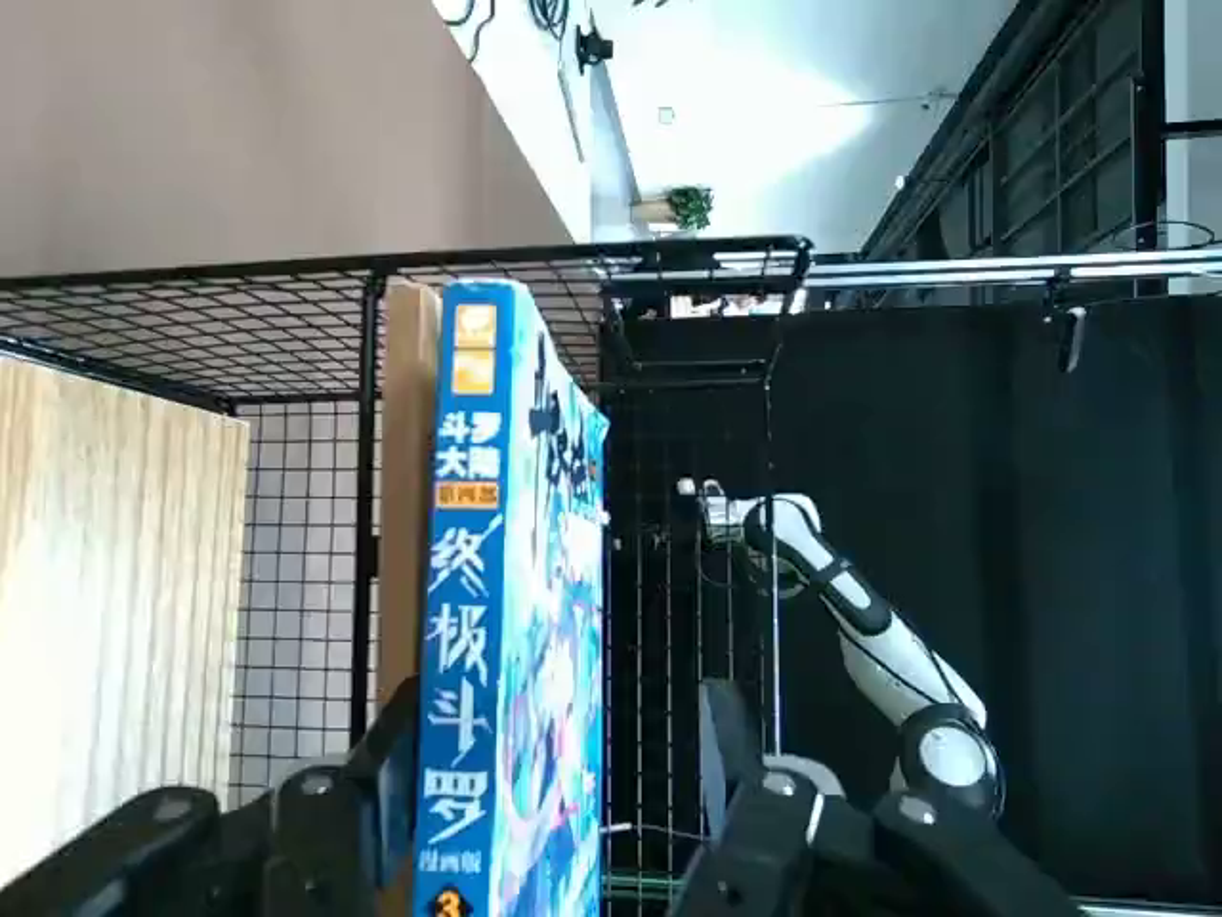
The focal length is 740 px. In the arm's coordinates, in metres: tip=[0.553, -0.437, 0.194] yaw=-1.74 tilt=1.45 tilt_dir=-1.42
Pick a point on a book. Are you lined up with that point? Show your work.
Book: at (501, 631)
Where the gripper would land if it went straight down: (523, 708)
Error right in the image ≈ -0.022 m
Error up in the image ≈ 0.018 m
Image right, in the arm's axes = (cos(yaw), sin(yaw)) = (cos(-1.74), sin(-1.74)) = (-0.168, -0.986)
Image up, in the arm's axes = (-sin(yaw), cos(yaw)) = (0.986, -0.168)
Move = error right × image right + error up × image up = -0.022 × (-0.168, -0.986) + 0.018 × (0.986, -0.168) = (0.021, 0.019) m
Goal = tip + move = (0.553, -0.437) + (0.021, 0.019) = (0.574, -0.418) m
Length of the move = √(0.021² + 0.019²) = 0.028 m
Lined up (within 0.02 m)? 0.028 ≥ 0.02, so no
